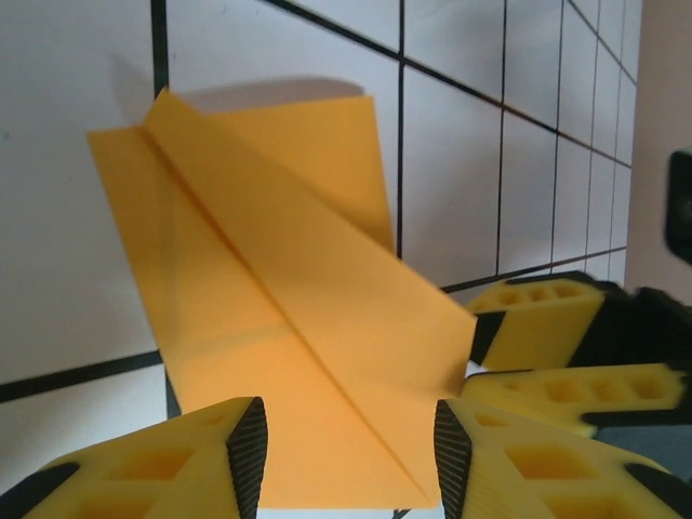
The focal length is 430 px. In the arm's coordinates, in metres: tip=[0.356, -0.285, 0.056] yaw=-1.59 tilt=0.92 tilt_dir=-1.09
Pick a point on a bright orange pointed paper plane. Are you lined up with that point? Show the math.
Bright orange pointed paper plane: pixel (279, 297)
Where the gripper would land if it went straight down: (231, 373)
Offset right in the image ≈ 0.017 m
Offset up in the image ≈ 0.020 m
Image right, in the arm's axes = (cos(yaw), sin(yaw)) = (cos(-1.59), sin(-1.59)) = (-0.019, -1.000)
Image up, in the arm's axes = (-sin(yaw), cos(yaw)) = (1.000, -0.019)
Move = offset right × image right + offset up × image up = 0.017 × (-0.019, -1.000) + 0.020 × (1.000, -0.019) = (0.020, -0.017) m
Target = tip + move = (0.356, -0.285) + (0.020, -0.017) = (0.376, -0.302) m
Length of the move = √(0.020² + (-0.017)²) = 0.026 m
Lined up (within 0.02 m)? 0.026 ≥ 0.02, so no
